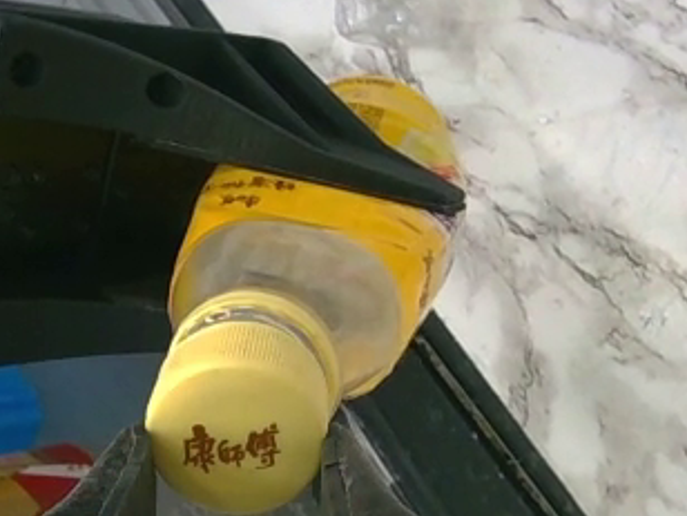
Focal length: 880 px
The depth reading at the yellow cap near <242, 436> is 132 millimeters.
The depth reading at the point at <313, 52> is 562 millimeters.
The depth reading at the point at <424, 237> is 217 millimeters.
